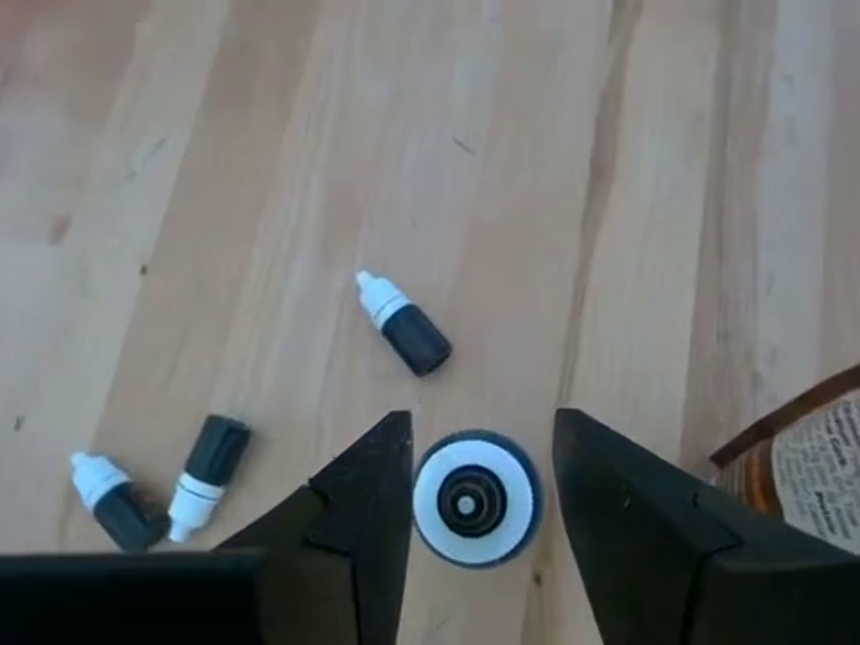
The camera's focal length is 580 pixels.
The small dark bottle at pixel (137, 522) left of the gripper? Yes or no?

yes

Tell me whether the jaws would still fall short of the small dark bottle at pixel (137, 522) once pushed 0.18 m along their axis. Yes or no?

no

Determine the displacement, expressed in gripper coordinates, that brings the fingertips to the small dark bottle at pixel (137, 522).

left by 0.120 m, down by 0.088 m, forward by 0.083 m

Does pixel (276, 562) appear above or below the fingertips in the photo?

below

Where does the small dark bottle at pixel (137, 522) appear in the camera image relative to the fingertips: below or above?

below

